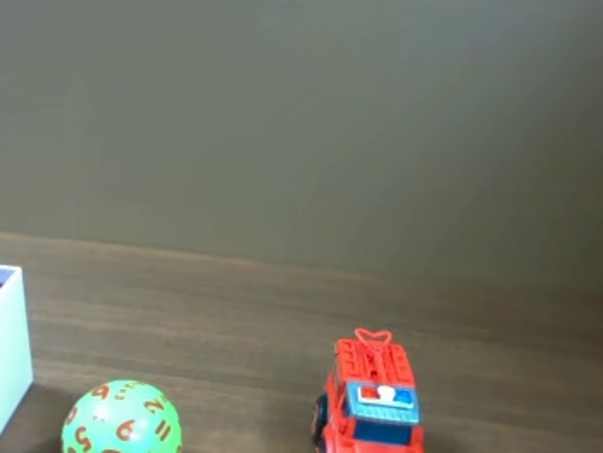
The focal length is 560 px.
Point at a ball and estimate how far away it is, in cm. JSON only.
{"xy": [121, 428], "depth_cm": 28.3}
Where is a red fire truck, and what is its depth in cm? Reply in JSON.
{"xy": [366, 429], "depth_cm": 30.2}
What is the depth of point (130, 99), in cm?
55.9
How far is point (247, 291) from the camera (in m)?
0.544
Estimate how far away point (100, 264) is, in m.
0.568
